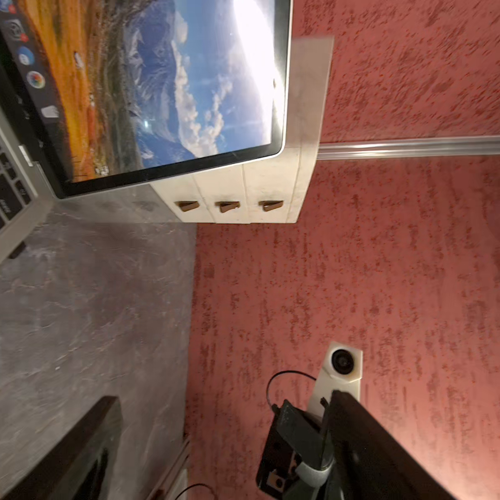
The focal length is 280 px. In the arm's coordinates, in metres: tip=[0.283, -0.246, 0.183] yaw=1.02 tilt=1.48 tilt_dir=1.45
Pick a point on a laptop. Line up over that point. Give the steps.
Laptop: pixel (1, 108)
Where the gripper would land: left of the image
Error right in the image ≈ 0.082 m
Error up in the image ≈ 0.136 m
Image right, in the arm's axes = (cos(yaw), sin(yaw)) = (cos(1.02), sin(1.02)) = (0.523, 0.852)
Image up, in the arm's axes = (-sin(yaw), cos(yaw)) = (-0.852, 0.523)
Move = error right · image right + error up · image up = 0.082 · (0.523, 0.852) + 0.136 · (-0.852, 0.523) = (-0.073, 0.141) m
New position = tip + move = (0.283, -0.246) + (-0.073, 0.141) = (0.210, -0.105) m
Distance to move = √((-0.073)² + 0.141²) = 0.159 m
Lined up before moving (within 0.02 m)? 0.159 ≥ 0.02, so no
